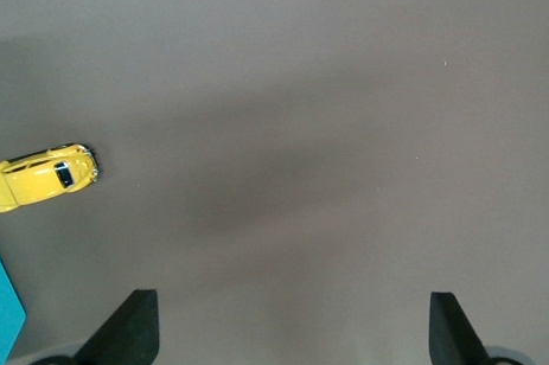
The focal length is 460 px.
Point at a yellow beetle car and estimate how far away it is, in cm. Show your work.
Position in the image: (43, 174)
Endpoints: (29, 154), (42, 199)
Size in the image = √((42 - 29)² + (199 - 154)²) = 47 px
Actual size ≈ 4.6 cm
Depth = focal length · actual size / size in the image = 460 · 4.6 / 47 = 45.0 cm
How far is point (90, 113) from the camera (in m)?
0.460
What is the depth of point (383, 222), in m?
0.560
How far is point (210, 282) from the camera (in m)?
0.536
